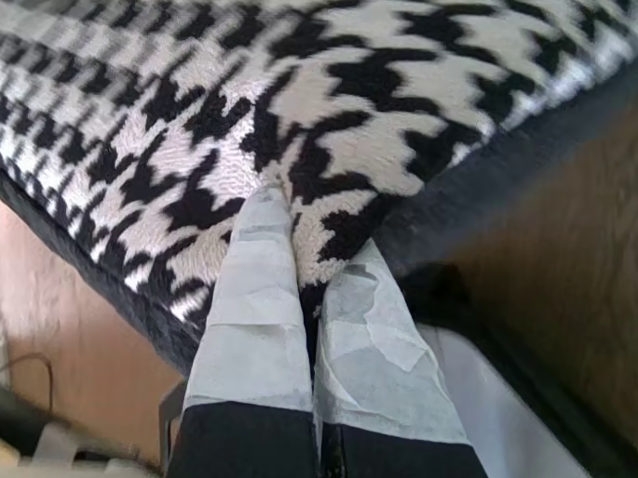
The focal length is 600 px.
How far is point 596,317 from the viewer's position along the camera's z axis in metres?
0.657

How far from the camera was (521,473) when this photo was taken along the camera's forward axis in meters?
0.541

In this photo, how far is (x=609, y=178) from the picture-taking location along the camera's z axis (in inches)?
25.19

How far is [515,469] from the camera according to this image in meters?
0.542

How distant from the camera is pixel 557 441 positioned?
1.703 feet

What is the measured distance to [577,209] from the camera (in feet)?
2.157

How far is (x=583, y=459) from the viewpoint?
51.6cm

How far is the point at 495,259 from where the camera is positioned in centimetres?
71.2
